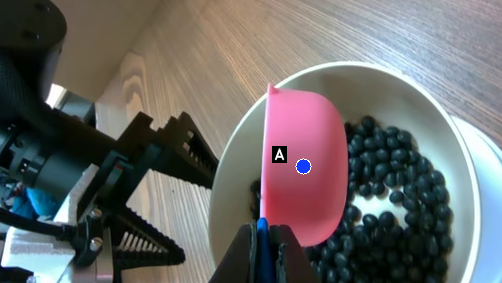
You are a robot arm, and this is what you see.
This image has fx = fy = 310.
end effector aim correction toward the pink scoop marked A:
Right 14mm, up 6mm
